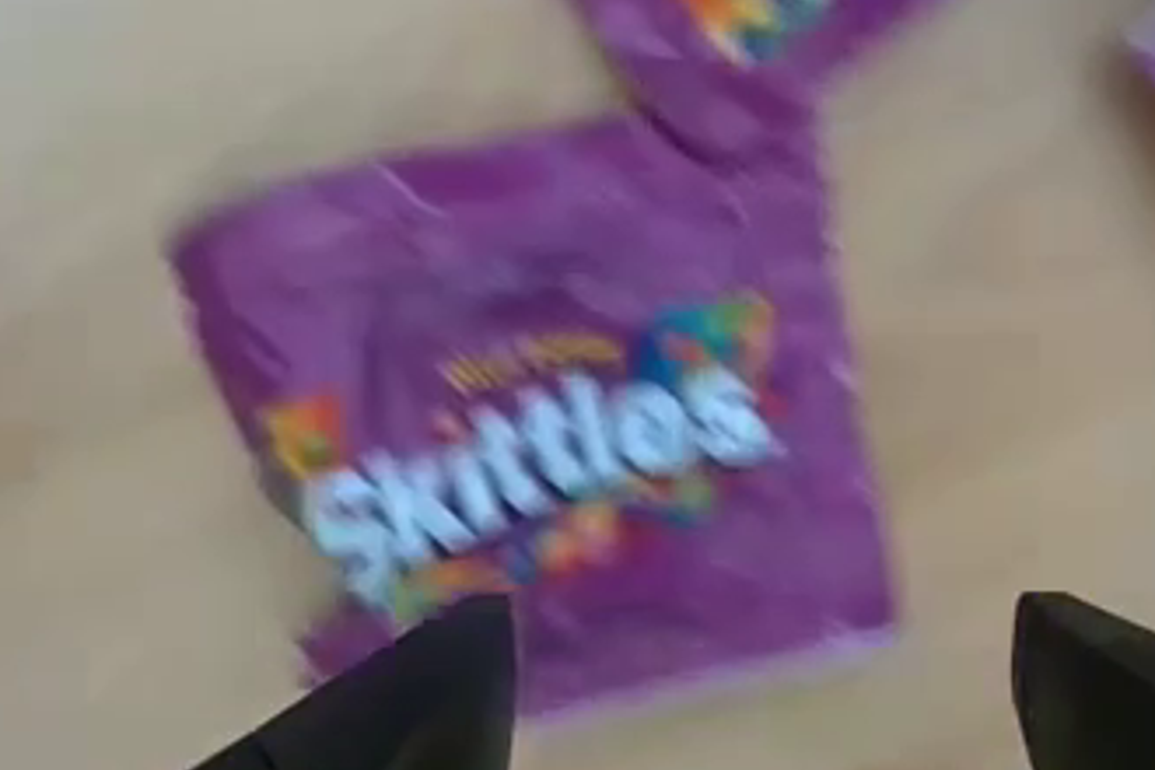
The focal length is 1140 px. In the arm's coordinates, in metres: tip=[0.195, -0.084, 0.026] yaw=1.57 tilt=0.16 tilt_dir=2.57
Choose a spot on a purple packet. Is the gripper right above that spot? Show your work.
Purple packet: pixel (544, 439)
Where the gripper would land: (715, 545)
Offset right in the image ≈ -0.021 m
Offset up in the image ≈ 0.014 m
Image right, in the arm's axes = (cos(yaw), sin(yaw)) = (cos(1.57), sin(1.57)) = (0.001, 1.000)
Image up, in the arm's axes = (-sin(yaw), cos(yaw)) = (-1.000, 0.001)
Move = offset right × image right + offset up × image up = -0.021 × (0.001, 1.000) + 0.014 × (-1.000, 0.001) = (-0.014, -0.021) m
Target = tip + move = (0.195, -0.084) + (-0.014, -0.021) = (0.181, -0.105) m
Distance to move = √((-0.014)² + (-0.021)²) = 0.025 m
Lined up (within 0.02 m)? 0.025 ≥ 0.02, so no
